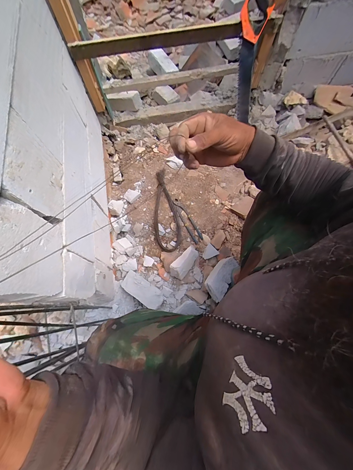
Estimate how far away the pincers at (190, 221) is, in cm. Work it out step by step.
Edges: (175, 199), (202, 240)
Real span ≈ 22.7 cm
Span in the image = √((202 − 175)² + (240 − 199)²) = 49 px
Focal length ≈ 200 px
Distance = focal length × real span / span in the image = 200 × 22.7 / 49 = 92.7 cm
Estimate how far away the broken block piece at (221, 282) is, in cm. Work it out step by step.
Edges: (233, 258), (210, 295)
Real span ≈ 17.3 cm
Span in the image = √((233 − 210)² + (295 − 258)²) = 44 px
Distance = focal length × real span / span in the image = 200 × 17.3 / 44 = 78.6 cm
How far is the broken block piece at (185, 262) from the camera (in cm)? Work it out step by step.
Edges: (172, 276), (197, 251)
Real span ≈ 14.6 cm
Span in the image = √((197 − 172)² + (276 − 251)²) = 35 px
Distance = focal length × real span / span in the image = 200 × 14.6 / 35 = 83.4 cm
